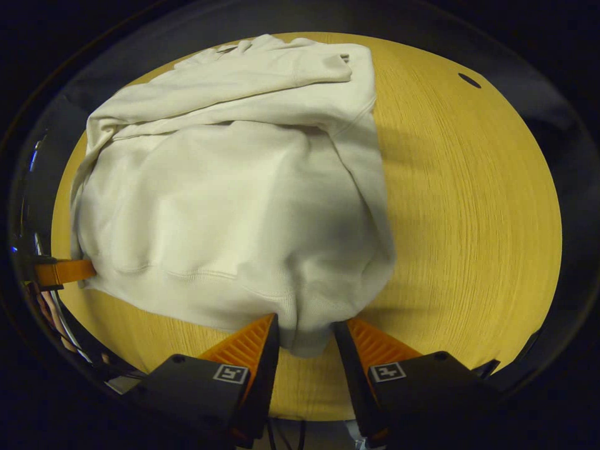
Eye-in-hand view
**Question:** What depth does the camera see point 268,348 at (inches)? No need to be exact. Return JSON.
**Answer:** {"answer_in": 4}

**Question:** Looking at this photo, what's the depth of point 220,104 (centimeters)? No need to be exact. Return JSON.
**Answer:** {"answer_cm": 15}

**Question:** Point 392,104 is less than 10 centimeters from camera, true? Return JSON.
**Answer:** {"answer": false}

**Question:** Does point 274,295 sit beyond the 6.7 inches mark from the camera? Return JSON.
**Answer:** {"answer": false}

